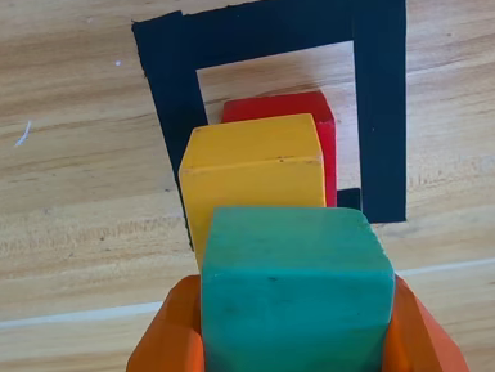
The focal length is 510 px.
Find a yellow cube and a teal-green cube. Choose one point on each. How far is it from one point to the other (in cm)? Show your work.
Yellow cube: at (259, 161), depth: about 13.8 cm
Teal-green cube: at (298, 278), depth: about 10.5 cm
Offset across the image: about 3.2 cm
Depth offset = 13.8 - 10.5 = 3.3 cm
Distance = sqrt(offset across the image^2 + depth offset^2) = sqrt(3.2^2 + 3.3^2) = 4.6 cm
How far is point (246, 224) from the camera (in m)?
0.124
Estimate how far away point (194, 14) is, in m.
0.189
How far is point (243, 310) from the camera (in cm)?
10.9
